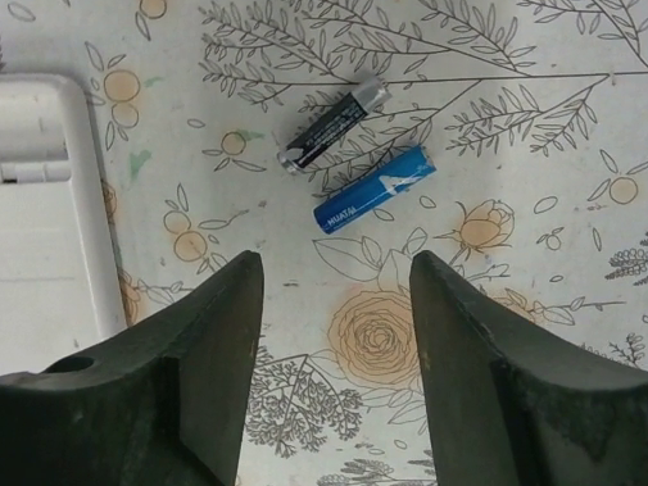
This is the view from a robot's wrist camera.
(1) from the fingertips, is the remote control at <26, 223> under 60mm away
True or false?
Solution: False
